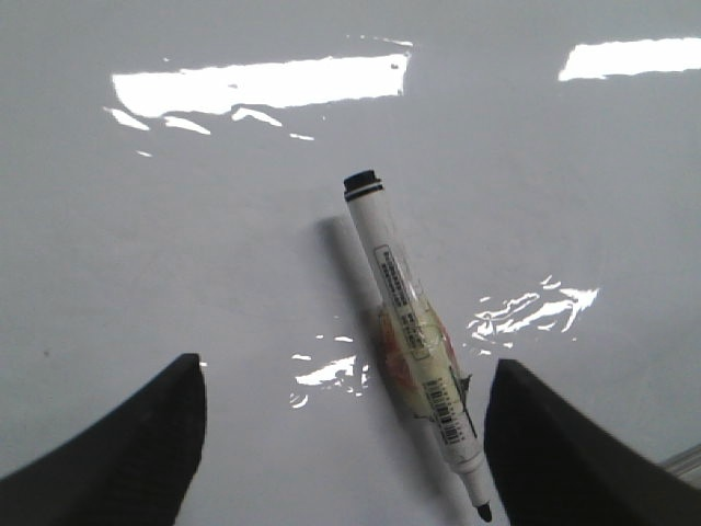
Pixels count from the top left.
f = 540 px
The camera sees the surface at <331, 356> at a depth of 200 millimeters.
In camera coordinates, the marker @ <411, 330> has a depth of 191 millimeters.
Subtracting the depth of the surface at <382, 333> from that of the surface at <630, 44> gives 97 millimeters.
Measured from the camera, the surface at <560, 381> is 236 millimeters away.
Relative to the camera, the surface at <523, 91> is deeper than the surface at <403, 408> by 59 millimeters.
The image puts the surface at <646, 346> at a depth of 259 millimeters.
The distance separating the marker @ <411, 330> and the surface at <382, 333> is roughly 21 millimeters.
